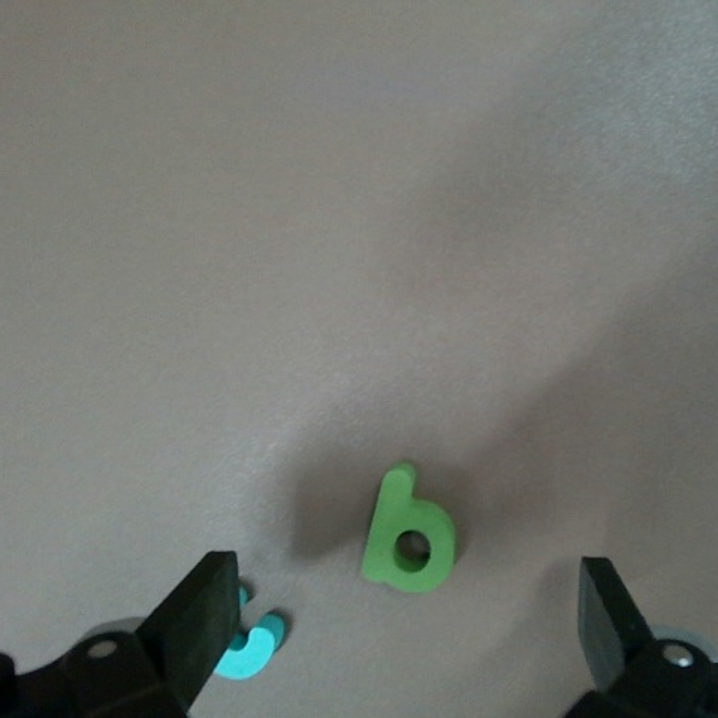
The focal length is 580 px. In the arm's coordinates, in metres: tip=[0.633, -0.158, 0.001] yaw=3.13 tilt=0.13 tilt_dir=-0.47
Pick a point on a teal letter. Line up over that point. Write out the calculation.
Teal letter: pixel (247, 646)
Spot straight below the gripper: (409, 584)
Offset right in the picture ≈ -0.048 m
Offset up in the picture ≈ -0.018 m
Picture right, in the arm's axes = (cos(yaw), sin(yaw)) = (cos(3.13), sin(3.13)) = (-1.000, 0.012)
Picture up, in the arm's axes = (-sin(yaw), cos(yaw)) = (-0.012, -1.000)
Move = offset right × picture right + offset up × picture up = -0.048 × (-1.000, 0.012) + (-0.018) × (-0.012, -1.000) = (0.048, 0.017) m
Target = tip + move = (0.633, -0.158) + (0.048, 0.017) = (0.681, -0.141) m
Distance to move = √(0.048² + 0.017²) = 0.051 m
Lined up before the move (within 0.02 m)? 0.051 ≥ 0.02, so no
